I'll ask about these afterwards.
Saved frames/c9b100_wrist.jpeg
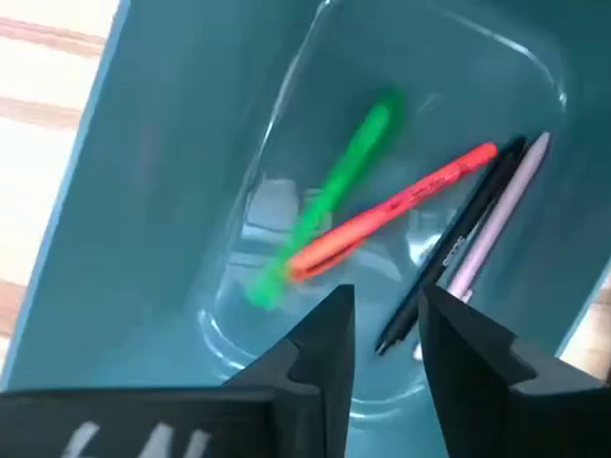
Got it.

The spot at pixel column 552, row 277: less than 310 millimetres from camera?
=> yes
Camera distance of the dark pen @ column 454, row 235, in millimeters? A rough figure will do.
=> 228 millimetres
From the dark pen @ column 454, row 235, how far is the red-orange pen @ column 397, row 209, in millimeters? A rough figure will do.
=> 37 millimetres
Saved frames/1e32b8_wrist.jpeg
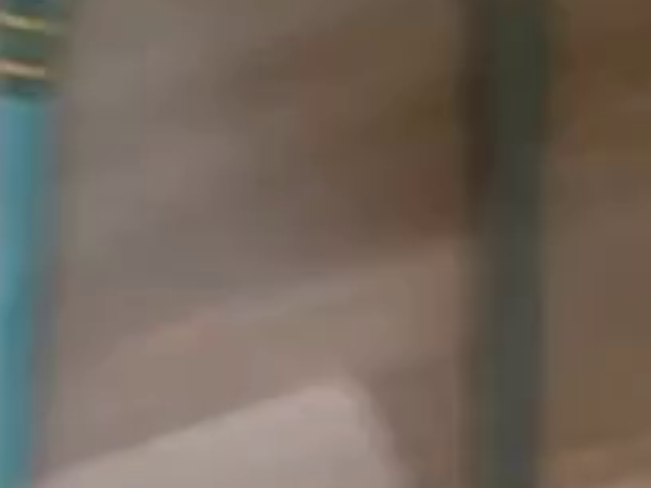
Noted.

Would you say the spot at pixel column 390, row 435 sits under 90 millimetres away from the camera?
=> no
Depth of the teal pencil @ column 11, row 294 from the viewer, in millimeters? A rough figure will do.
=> 172 millimetres
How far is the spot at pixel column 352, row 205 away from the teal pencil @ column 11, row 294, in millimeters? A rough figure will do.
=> 60 millimetres
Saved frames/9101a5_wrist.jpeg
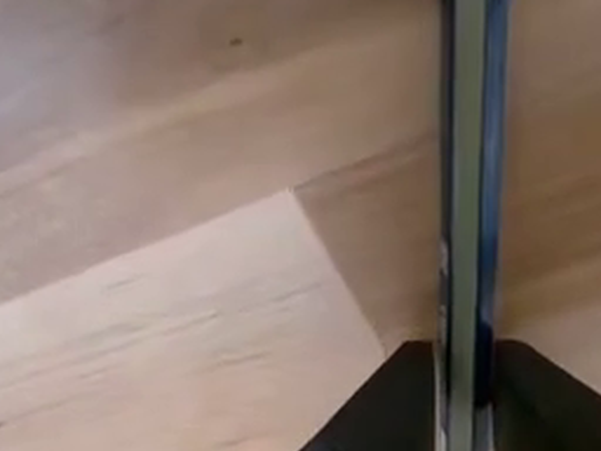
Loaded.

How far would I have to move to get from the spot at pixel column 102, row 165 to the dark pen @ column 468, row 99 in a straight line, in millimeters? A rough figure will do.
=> 49 millimetres
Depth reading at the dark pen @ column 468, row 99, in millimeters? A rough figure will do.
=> 90 millimetres
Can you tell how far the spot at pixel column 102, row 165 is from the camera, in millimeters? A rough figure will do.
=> 105 millimetres
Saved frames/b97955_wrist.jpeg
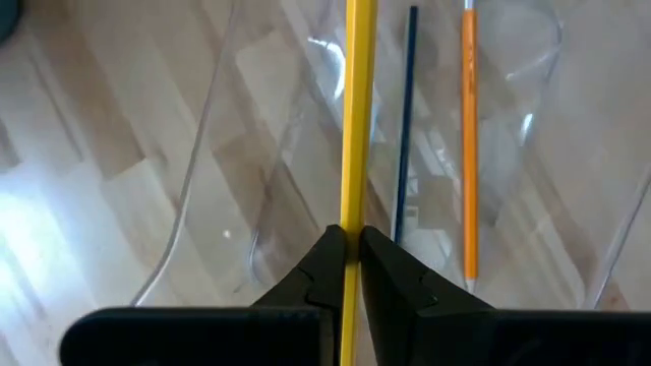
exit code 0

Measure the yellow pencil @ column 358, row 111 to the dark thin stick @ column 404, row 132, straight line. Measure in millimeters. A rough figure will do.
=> 127 millimetres
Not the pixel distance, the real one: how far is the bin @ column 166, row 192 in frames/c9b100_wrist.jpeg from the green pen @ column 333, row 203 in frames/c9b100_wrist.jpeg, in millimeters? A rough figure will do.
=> 94 millimetres
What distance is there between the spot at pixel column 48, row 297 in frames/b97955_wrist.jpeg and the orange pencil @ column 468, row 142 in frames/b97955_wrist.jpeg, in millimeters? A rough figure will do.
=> 328 millimetres
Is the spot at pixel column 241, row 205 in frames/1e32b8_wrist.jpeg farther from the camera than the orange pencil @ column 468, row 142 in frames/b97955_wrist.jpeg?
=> no
